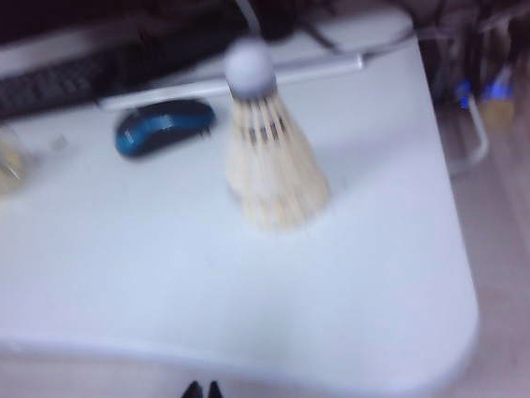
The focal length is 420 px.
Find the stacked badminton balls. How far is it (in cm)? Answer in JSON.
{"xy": [269, 158], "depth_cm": 24.7}
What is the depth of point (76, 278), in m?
0.296
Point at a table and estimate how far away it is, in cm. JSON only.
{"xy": [224, 290], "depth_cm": 25.1}
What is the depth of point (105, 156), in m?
0.419
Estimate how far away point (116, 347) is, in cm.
24.5
